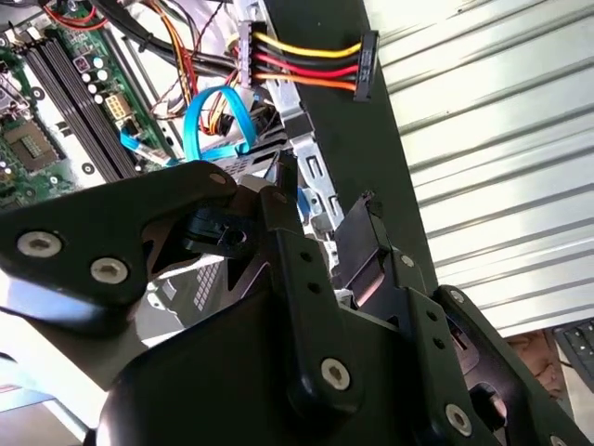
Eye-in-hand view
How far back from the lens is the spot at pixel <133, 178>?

3.5 inches

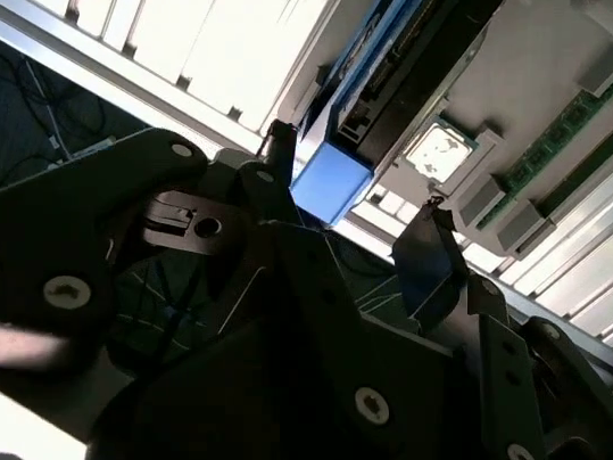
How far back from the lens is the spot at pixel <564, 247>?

13.4 inches

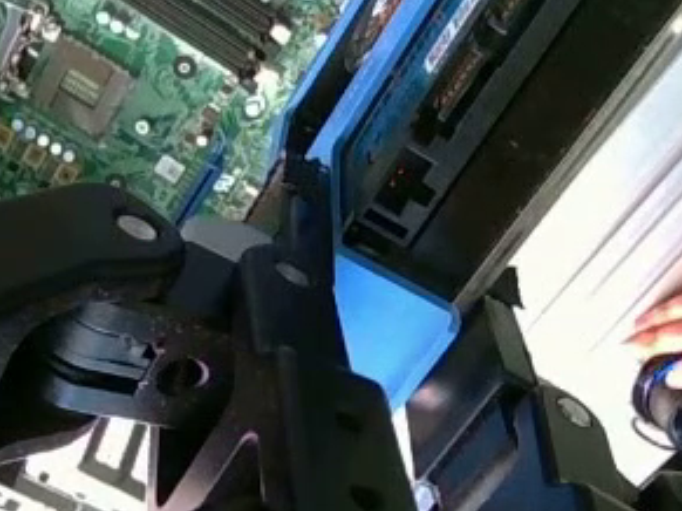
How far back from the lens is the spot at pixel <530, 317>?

21.4 inches

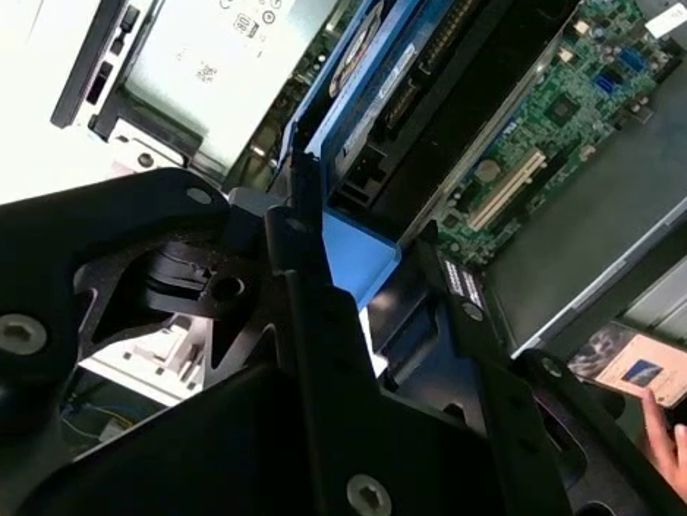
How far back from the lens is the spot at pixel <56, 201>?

3.4 inches

